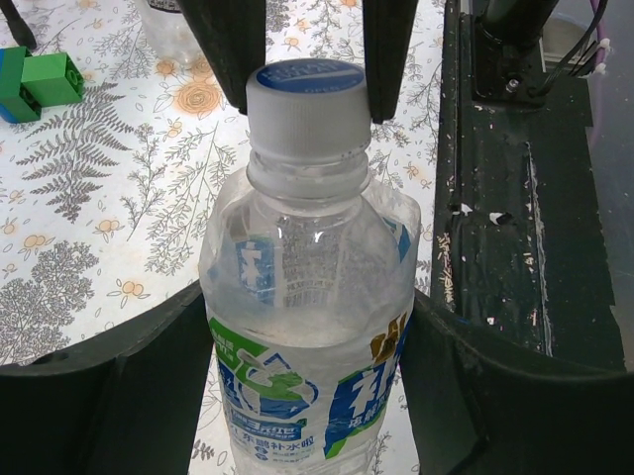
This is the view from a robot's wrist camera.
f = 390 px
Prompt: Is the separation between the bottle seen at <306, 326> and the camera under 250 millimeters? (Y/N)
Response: Y

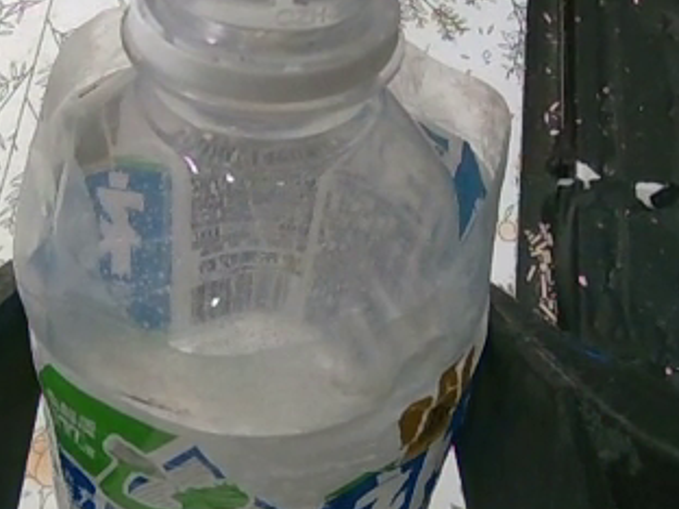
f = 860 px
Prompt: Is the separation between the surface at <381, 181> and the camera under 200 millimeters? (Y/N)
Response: Y

